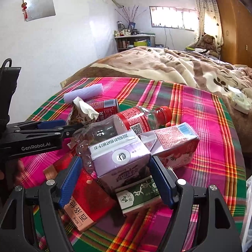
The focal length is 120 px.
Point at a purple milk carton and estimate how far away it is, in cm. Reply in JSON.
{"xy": [121, 160], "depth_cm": 10.3}
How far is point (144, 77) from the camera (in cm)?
51.5
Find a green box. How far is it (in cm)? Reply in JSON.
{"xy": [138, 196], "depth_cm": 10.7}
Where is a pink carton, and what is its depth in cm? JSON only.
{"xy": [173, 147], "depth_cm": 11.7}
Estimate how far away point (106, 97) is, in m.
0.313
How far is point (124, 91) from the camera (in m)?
0.326
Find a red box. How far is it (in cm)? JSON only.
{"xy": [86, 203], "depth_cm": 11.8}
